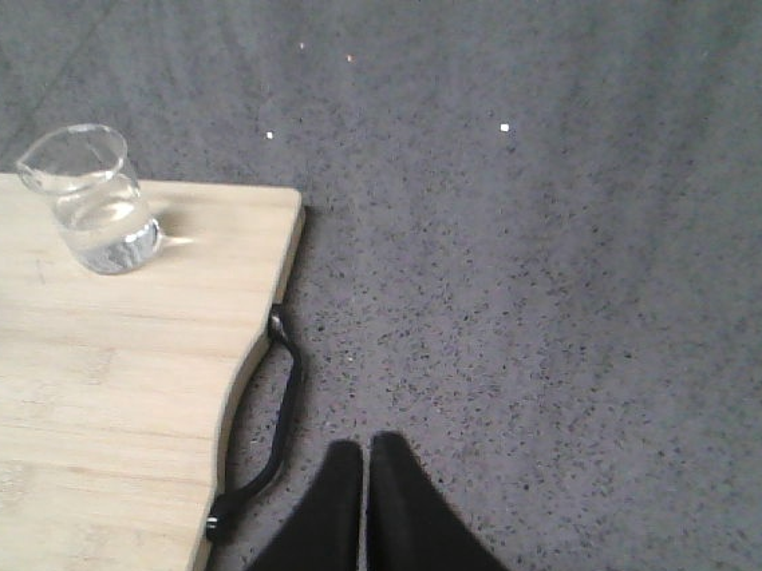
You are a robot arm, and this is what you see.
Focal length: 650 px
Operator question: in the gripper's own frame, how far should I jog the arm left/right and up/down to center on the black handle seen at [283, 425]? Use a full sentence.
Aligning the claw with the black handle seen at [283, 425] in gripper coordinates takes 1.4 in left and 2.9 in down.

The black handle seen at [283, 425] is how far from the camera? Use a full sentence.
The distance between the camera and the black handle seen at [283, 425] comes out to 10.9 in.

